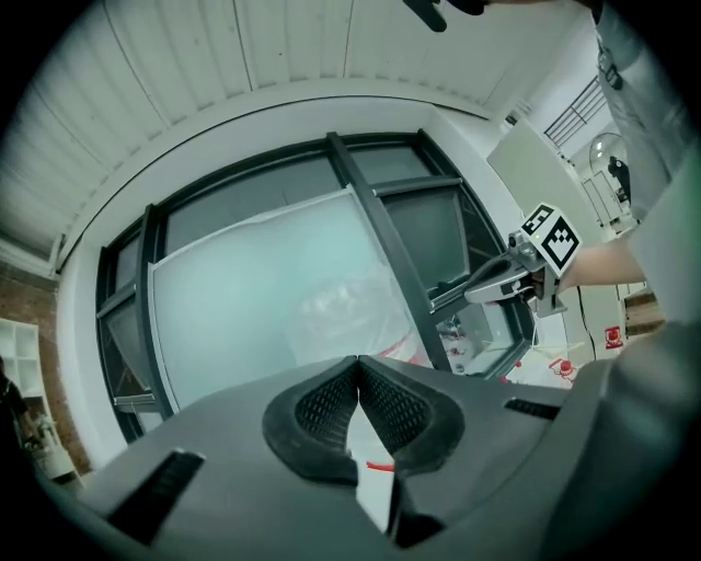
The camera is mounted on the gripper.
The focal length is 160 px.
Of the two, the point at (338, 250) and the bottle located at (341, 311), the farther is the point at (338, 250).
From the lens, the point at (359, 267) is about 95 centimeters away.
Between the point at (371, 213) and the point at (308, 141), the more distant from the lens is the point at (308, 141).
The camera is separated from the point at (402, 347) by 28 centimeters.
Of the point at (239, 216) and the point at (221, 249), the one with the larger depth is the point at (239, 216).
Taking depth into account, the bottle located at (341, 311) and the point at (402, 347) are 13 centimeters apart.
